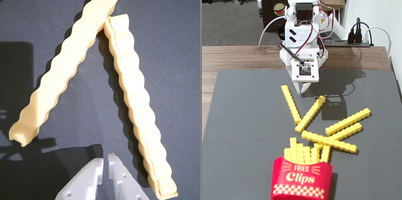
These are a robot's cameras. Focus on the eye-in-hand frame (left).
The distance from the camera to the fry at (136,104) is 11cm.
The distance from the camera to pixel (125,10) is 12cm.
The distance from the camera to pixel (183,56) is 13cm.
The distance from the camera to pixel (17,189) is 12cm.
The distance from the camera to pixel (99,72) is 12cm.
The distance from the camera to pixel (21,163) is 12cm.
